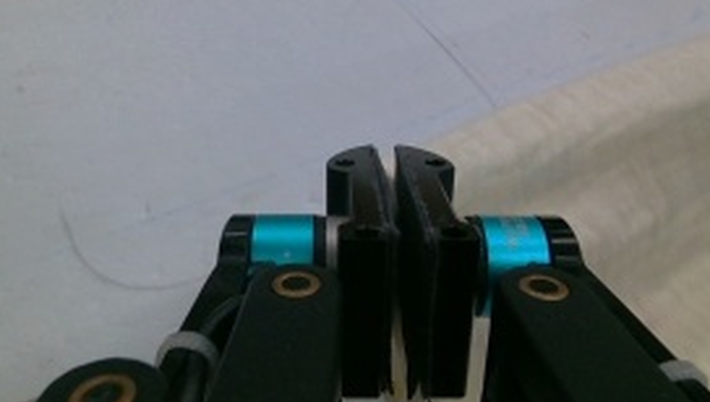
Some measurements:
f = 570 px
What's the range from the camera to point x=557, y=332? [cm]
I'd say 6.4 cm.

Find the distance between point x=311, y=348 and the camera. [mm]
Looks like 60 mm.

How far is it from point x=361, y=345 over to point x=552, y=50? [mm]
Around 181 mm, point to point.

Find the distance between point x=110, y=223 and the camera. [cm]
Roughly 15.8 cm from the viewpoint.

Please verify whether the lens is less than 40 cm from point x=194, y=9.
yes

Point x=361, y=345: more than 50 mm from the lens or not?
yes

